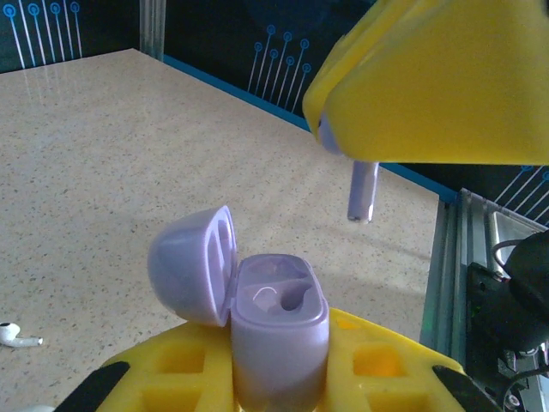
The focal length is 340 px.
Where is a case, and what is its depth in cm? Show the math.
Location: (279, 313)
Edge pixels: (184, 217), (321, 394)
Span in pixels = √((321 − 184)² + (394 − 217)²) = 224 px
True span ≈ 4.5 cm
Depth = focal length × true span / span in pixels = 340 × 4.5 / 224 = 6.8 cm
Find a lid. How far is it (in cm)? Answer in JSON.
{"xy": [193, 266], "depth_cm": 5.9}
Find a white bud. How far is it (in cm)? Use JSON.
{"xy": [16, 341], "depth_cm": 25.0}
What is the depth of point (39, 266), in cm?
30.4
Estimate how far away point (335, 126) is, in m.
0.071
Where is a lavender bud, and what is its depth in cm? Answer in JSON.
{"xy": [363, 189], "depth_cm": 8.0}
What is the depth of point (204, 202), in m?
0.423
